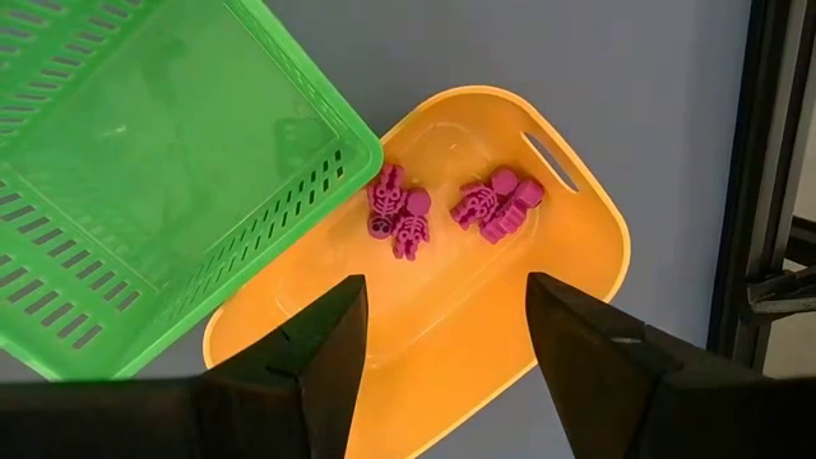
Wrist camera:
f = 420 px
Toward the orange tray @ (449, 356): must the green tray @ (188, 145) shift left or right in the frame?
right
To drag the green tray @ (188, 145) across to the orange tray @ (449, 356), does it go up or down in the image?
down
